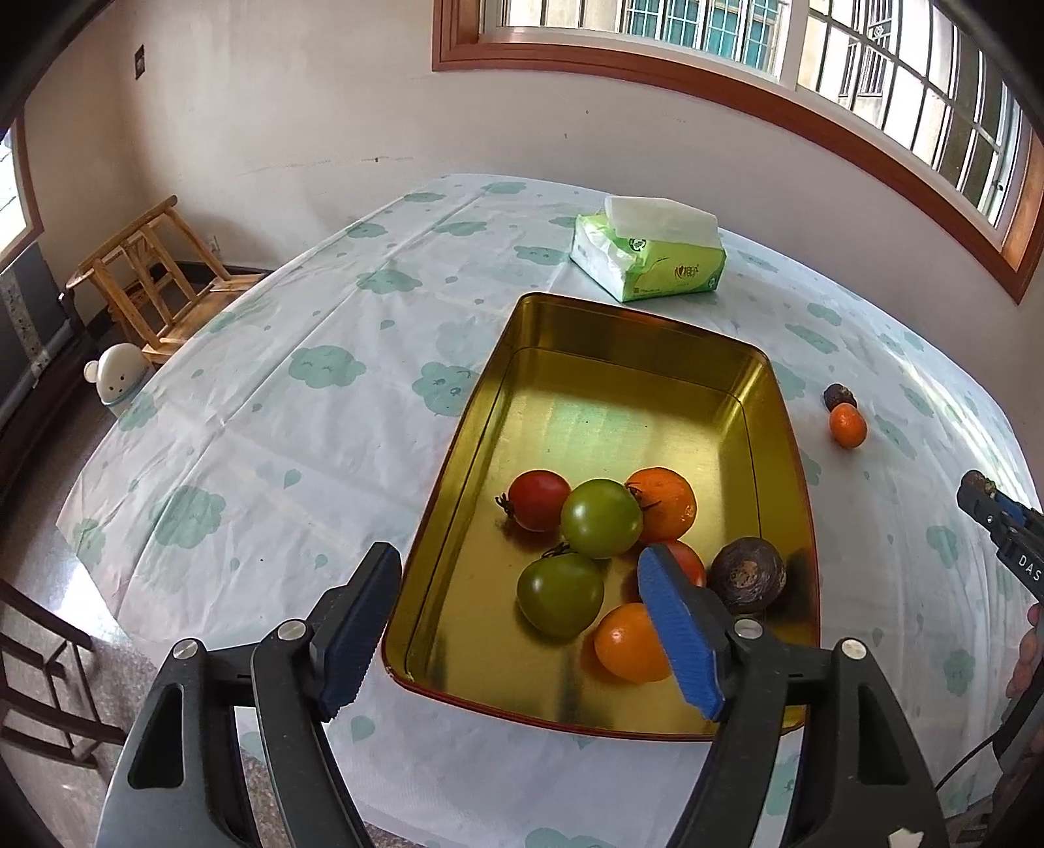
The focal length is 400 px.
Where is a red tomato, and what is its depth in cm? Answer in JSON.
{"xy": [534, 499], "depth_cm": 18.5}
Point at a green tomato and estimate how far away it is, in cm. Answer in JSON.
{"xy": [599, 513], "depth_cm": 16.3}
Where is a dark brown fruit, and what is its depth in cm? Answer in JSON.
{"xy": [748, 572], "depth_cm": 16.4}
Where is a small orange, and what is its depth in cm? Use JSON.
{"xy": [628, 649], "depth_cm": 14.1}
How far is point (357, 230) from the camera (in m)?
0.429
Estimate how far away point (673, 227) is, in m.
0.310
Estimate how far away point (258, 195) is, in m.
1.041
